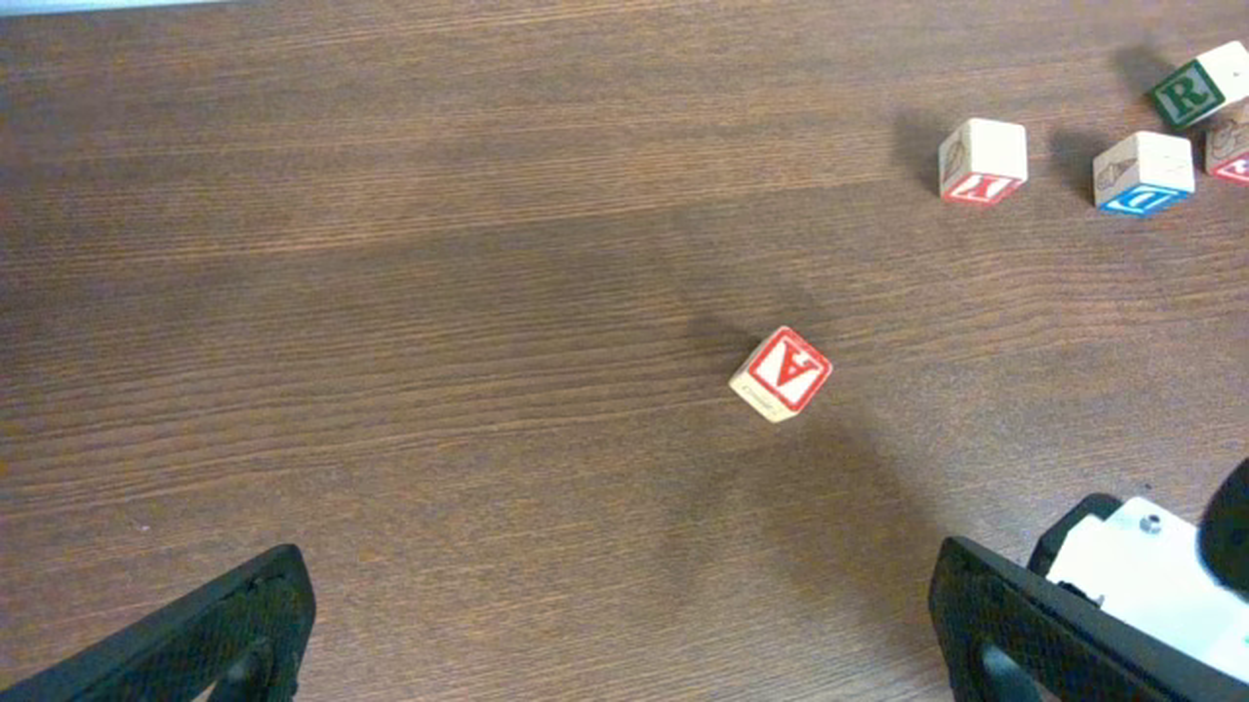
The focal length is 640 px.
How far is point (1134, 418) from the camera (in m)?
0.33
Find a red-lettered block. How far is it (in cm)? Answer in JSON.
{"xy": [783, 373], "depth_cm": 28.0}
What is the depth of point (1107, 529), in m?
0.22
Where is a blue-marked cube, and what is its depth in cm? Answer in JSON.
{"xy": [1142, 172], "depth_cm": 32.4}
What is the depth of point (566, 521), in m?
0.29
